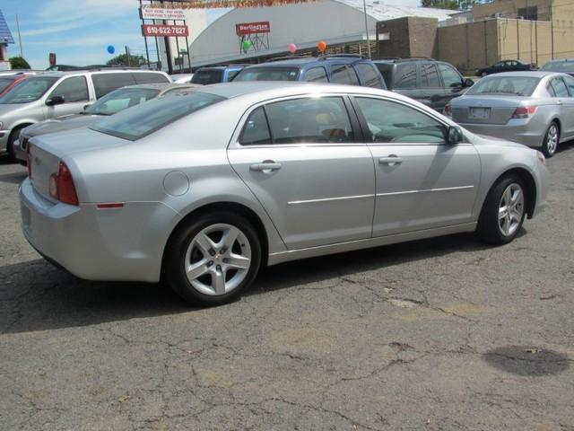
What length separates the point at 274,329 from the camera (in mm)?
4113

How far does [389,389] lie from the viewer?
11.0 ft

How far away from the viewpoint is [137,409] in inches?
124

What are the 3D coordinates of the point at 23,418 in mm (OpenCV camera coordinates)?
(-1309, 1010, 3057)

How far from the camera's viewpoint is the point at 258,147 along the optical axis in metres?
4.53

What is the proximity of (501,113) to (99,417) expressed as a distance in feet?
30.4

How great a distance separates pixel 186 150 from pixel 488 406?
2.50 meters

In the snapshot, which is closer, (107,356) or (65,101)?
(107,356)

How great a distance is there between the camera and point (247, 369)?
3555 mm

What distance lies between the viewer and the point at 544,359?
12.2 feet

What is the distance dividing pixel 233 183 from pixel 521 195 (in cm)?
319

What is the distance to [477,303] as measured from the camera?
4.57 m

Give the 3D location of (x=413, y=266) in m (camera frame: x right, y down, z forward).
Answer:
(1.12, 0.45, 5.43)

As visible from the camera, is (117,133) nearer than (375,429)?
No

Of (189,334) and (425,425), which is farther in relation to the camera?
(189,334)

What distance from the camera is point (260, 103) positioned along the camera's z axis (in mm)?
4652

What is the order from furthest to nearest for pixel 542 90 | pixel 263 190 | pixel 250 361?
pixel 542 90 > pixel 263 190 > pixel 250 361

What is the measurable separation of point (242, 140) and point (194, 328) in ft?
4.55

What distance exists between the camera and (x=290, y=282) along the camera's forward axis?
5039 mm

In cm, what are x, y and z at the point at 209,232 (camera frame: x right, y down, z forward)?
(-55, 12, 432)

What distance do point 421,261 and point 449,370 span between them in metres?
2.05

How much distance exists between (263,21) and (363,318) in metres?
66.3

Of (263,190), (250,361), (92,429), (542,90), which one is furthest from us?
(542,90)
